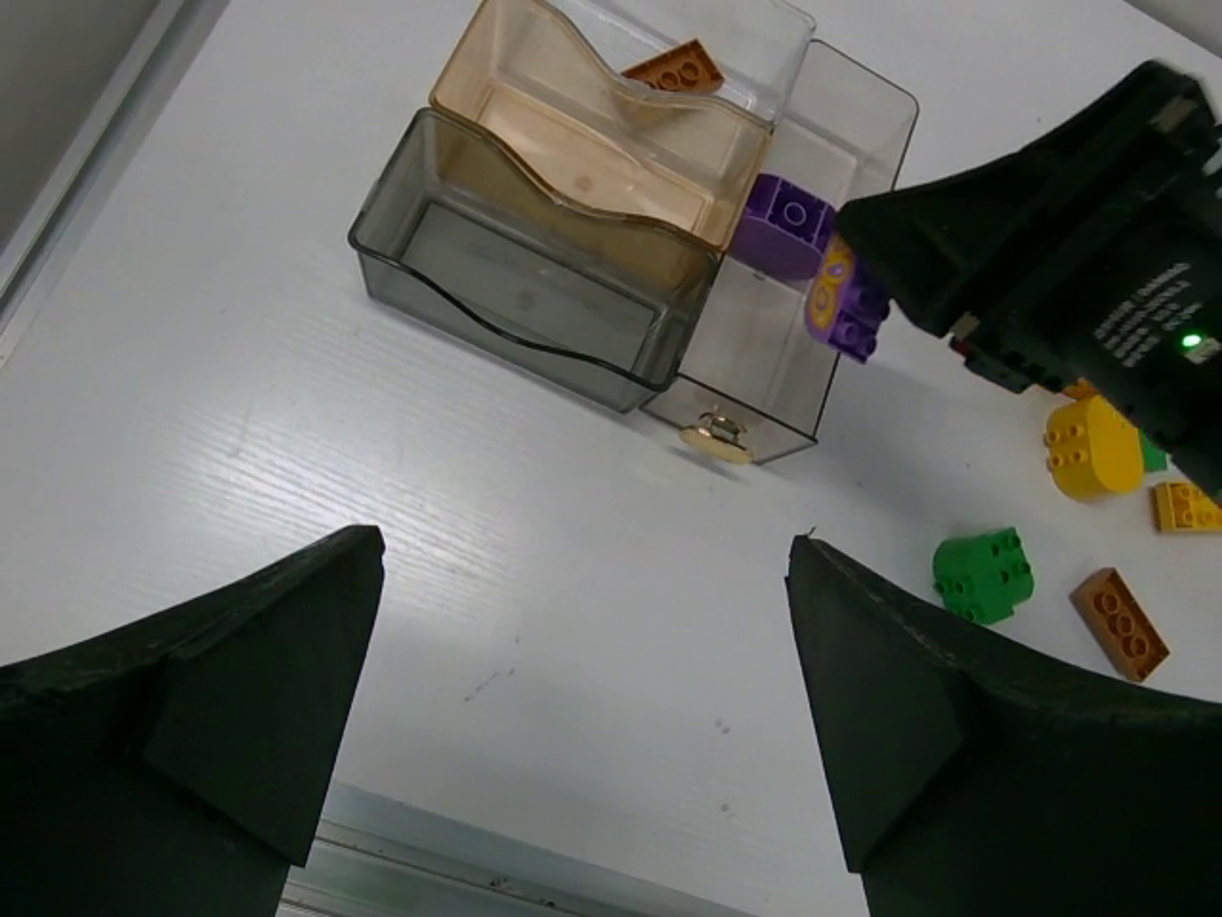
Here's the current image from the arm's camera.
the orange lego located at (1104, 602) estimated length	71mm.
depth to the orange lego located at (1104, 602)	461mm.
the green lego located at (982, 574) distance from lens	419mm.
